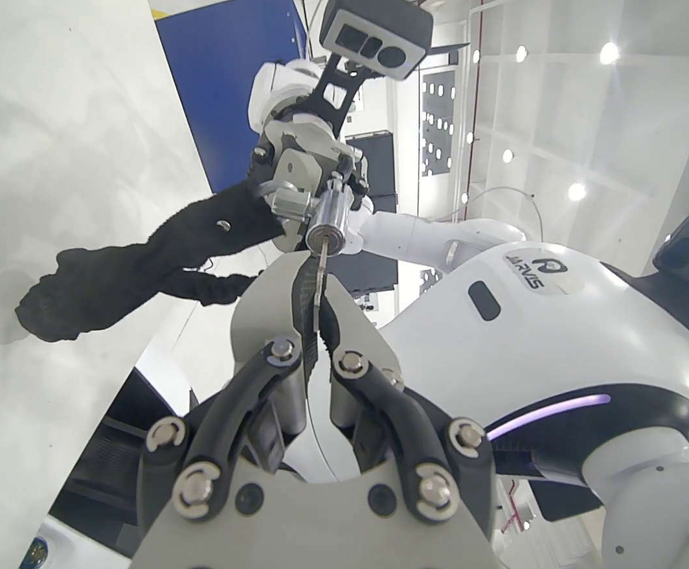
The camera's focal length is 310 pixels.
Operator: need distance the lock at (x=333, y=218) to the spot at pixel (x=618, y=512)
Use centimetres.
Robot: 33.1 cm.
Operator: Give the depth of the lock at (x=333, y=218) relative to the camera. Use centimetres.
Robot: 13.9 cm.
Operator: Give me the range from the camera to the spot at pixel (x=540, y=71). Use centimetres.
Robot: 468.2 cm.
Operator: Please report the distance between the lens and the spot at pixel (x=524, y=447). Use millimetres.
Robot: 325 mm.
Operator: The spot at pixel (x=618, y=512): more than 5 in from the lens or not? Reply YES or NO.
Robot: YES.
